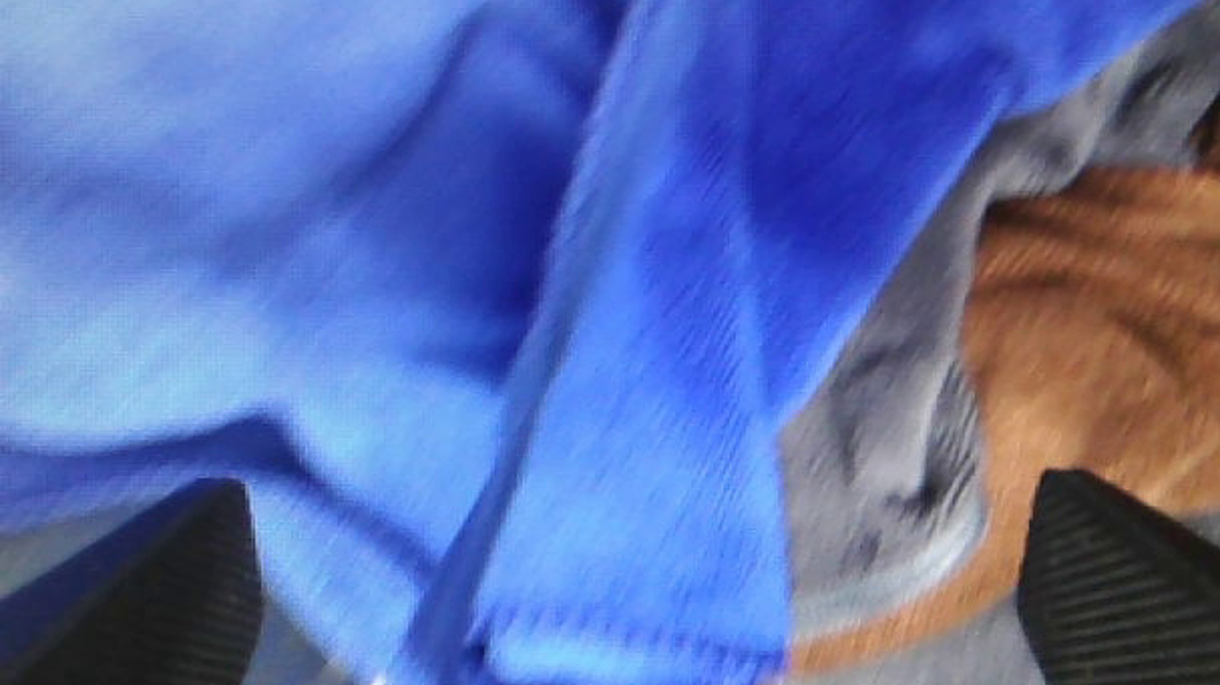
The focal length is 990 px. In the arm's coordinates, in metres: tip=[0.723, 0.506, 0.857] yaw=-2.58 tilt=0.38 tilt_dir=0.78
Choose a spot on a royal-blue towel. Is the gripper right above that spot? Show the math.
Royal-blue towel: at (402, 169)
Spot straight below the gripper: (734, 379)
Error right in the picture ≈ -0.056 m
Error up in the picture ≈ 0.028 m
Picture right, in the arm's axes = (cos(yaw), sin(yaw)) = (cos(-2.58), sin(-2.58)) = (-0.846, -0.533)
Picture up, in the arm's axes = (-sin(yaw), cos(yaw)) = (0.533, -0.846)
Move = error right · picture right + error up · picture up = -0.056 · (-0.846, -0.533) + 0.028 · (0.533, -0.846) = (0.062, 0.006) m
Target = tip + move = (0.723, 0.506) + (0.062, 0.006) = (0.785, 0.512) m
Distance to move = √(0.062² + 0.006²) = 0.062 m
Lined up (within 0.02 m)? 0.062 ≥ 0.02, so no
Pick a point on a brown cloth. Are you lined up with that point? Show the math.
Brown cloth: at (1126, 330)
Spot straight below the gripper: (734, 379)
Error right in the picture ≈ 0.058 m
Error up in the picture ≈ 0.005 m
Picture right, in the arm's axes = (cos(yaw), sin(yaw)) = (cos(-2.58), sin(-2.58)) = (-0.846, -0.533)
Picture up, in the arm's axes = (-sin(yaw), cos(yaw)) = (0.533, -0.846)
Move = error right · picture right + error up · picture up = 0.058 · (-0.846, -0.533) + 0.005 · (0.533, -0.846) = (-0.046, -0.035) m
Target = tip + move = (0.723, 0.506) + (-0.046, -0.035) = (0.677, 0.471) m
Distance to move = √((-0.046)² + (-0.035)²) = 0.058 m
Lined up (within 0.02 m)? 0.058 ≥ 0.02, so no
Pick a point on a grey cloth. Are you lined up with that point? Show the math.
Grey cloth: at (905, 430)
Spot straight below the gripper: (734, 379)
Error right in the picture ≈ 0.026 m
Error up in the picture ≈ -0.014 m
Picture right, in the arm's axes = (cos(yaw), sin(yaw)) = (cos(-2.58), sin(-2.58)) = (-0.846, -0.533)
Picture up, in the arm's axes = (-sin(yaw), cos(yaw)) = (0.533, -0.846)
Move = error right · picture right + error up · picture up = 0.026 · (-0.846, -0.533) + (-0.014) · (0.533, -0.846) = (-0.029, -0.002) m
Target = tip + move = (0.723, 0.506) + (-0.029, -0.002) = (0.694, 0.504) m
Distance to move = √((-0.029)² + (-0.002)²) = 0.029 m
Lined up (within 0.02 m)? 0.029 ≥ 0.02, so no
